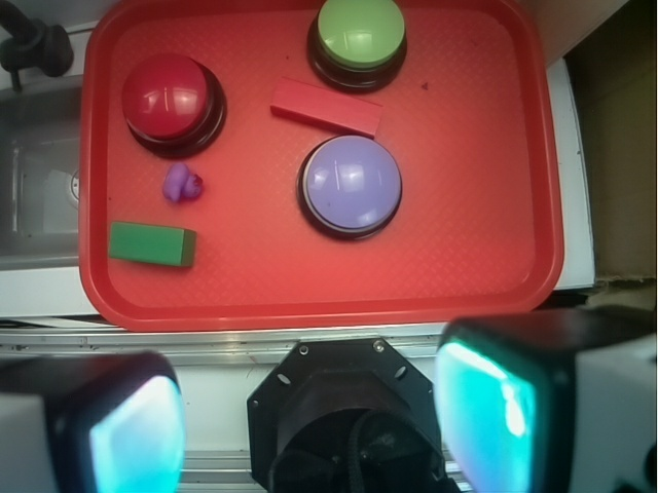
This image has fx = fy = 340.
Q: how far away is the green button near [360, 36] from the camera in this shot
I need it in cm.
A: approximately 26 cm
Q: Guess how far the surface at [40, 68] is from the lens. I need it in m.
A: approximately 0.28 m
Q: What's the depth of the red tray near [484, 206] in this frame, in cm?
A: approximately 29 cm
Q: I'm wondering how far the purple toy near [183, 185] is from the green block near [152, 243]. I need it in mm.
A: approximately 52 mm
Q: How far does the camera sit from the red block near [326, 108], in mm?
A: approximately 278 mm
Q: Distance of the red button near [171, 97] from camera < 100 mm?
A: no
